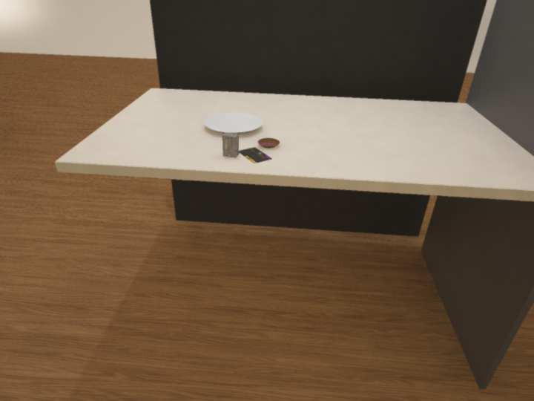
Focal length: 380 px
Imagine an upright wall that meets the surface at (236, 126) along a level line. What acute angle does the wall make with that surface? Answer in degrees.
90°.
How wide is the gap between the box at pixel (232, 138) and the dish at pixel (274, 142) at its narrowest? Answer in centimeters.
6.9 cm.
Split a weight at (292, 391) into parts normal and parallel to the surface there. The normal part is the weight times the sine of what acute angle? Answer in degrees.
90°.
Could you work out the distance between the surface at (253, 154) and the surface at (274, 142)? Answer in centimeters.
9.3 cm.
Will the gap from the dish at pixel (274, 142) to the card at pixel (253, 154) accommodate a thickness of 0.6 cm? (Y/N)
Y.
